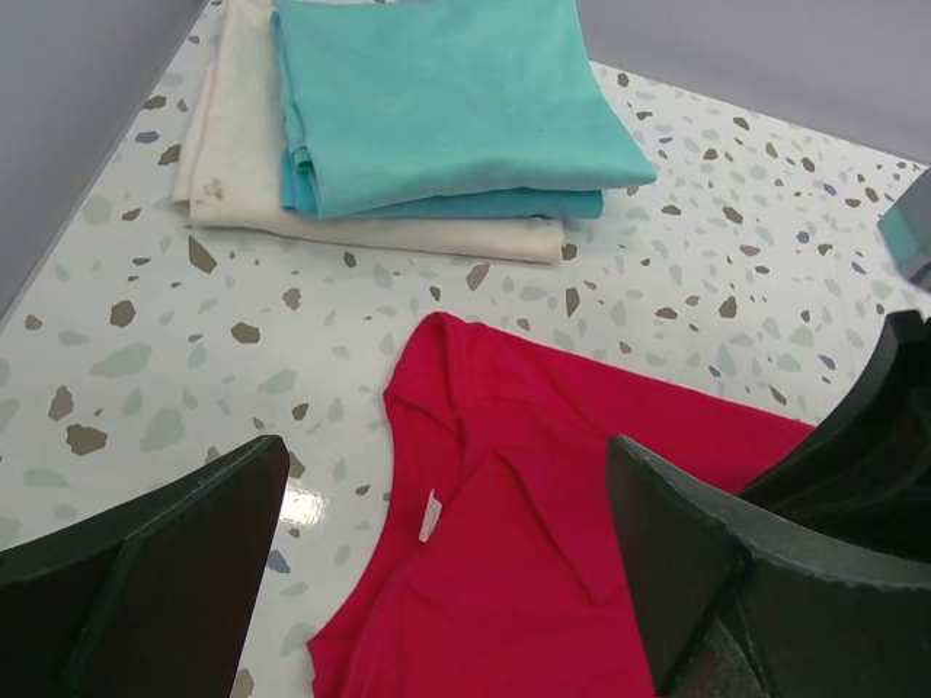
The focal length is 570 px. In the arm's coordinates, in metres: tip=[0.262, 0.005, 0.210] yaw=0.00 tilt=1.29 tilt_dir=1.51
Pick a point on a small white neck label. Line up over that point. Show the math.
Small white neck label: pixel (434, 508)
Where the gripper would land: (392, 545)
Offset right in the picture ≈ 0.023 m
Offset up in the picture ≈ 0.021 m
Picture right, in the arm's axes = (cos(yaw), sin(yaw)) = (cos(0.00), sin(0.00)) = (1.000, 0.000)
Picture up, in the arm's axes = (-sin(yaw), cos(yaw)) = (0.000, 1.000)
Move = offset right × picture right + offset up × picture up = 0.023 × (1.000, 0.000) + 0.021 × (0.000, 1.000) = (0.023, 0.021) m
New position = tip + move = (0.262, 0.005) + (0.023, 0.021) = (0.285, 0.026) m
Distance to move = √(0.023² + 0.021²) = 0.031 m
Lined up already (within 0.02 m)? 0.031 ≥ 0.02, so no
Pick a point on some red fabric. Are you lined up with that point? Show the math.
Red fabric: pixel (509, 604)
Where the gripper would land: (392, 545)
Offset right in the picture ≈ 0.068 m
Offset up in the picture ≈ -0.031 m
Picture right, in the arm's axes = (cos(yaw), sin(yaw)) = (cos(0.00), sin(0.00)) = (1.000, 0.000)
Picture up, in the arm's axes = (-sin(yaw), cos(yaw)) = (0.000, 1.000)
Move = offset right × picture right + offset up × picture up = 0.068 × (1.000, 0.000) + (-0.031) × (0.000, 1.000) = (0.068, -0.031) m
New position = tip + move = (0.262, 0.005) + (0.068, -0.031) = (0.330, -0.026) m
Distance to move = √(0.068² + (-0.031)²) = 0.075 m
Lined up (within 0.02 m)? 0.075 ≥ 0.02, so no
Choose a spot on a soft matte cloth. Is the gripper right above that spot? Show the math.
Soft matte cloth: pixel (451, 98)
Where the gripper would land: (392, 545)
Offset right in the picture ≈ 0.019 m
Offset up in the picture ≈ 0.280 m
Picture right, in the arm's axes = (cos(yaw), sin(yaw)) = (cos(0.00), sin(0.00)) = (1.000, 0.000)
Picture up, in the arm's axes = (-sin(yaw), cos(yaw)) = (0.000, 1.000)
Move = offset right × picture right + offset up × picture up = 0.019 × (1.000, 0.000) + 0.280 × (0.000, 1.000) = (0.019, 0.280) m
New position = tip + move = (0.262, 0.005) + (0.019, 0.280) = (0.281, 0.285) m
Distance to move = √(0.019² + 0.280²) = 0.281 m
Lined up (within 0.02 m)? 0.281 ≥ 0.02, so no
